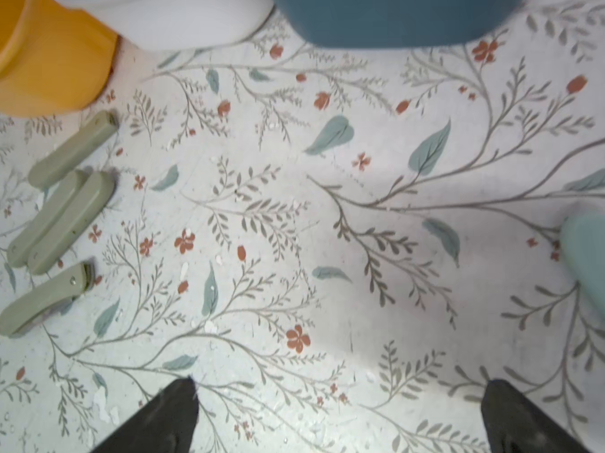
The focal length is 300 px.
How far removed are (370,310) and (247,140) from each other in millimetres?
136

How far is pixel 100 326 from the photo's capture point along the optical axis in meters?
0.245

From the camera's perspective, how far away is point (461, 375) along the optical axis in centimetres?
13.5

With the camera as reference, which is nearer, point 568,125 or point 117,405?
point 568,125

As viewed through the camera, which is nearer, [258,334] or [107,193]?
[258,334]

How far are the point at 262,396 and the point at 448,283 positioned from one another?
0.396 feet

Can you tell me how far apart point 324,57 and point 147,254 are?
182mm

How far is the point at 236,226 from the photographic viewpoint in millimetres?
207

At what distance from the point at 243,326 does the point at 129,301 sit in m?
0.100

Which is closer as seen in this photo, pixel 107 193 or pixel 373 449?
pixel 373 449

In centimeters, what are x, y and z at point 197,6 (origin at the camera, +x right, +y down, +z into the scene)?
(-6.3, -12.7, 19.5)

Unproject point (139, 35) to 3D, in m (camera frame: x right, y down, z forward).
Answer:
(-0.117, -0.130, 0.236)

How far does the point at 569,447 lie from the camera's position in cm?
6.0

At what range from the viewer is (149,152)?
0.257 m

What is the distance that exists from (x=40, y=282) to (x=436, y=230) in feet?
1.059

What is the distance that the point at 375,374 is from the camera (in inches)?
6.00

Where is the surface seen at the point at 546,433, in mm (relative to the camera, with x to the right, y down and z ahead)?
(57, 45, 64)

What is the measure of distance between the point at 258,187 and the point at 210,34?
0.108 m

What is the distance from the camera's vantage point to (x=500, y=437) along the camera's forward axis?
0.081 meters

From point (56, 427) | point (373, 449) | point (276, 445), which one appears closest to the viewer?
point (373, 449)

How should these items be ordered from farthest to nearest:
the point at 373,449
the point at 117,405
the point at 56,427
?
the point at 56,427
the point at 117,405
the point at 373,449

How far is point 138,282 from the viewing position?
9.32 inches

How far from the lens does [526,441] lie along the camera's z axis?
0.226 ft
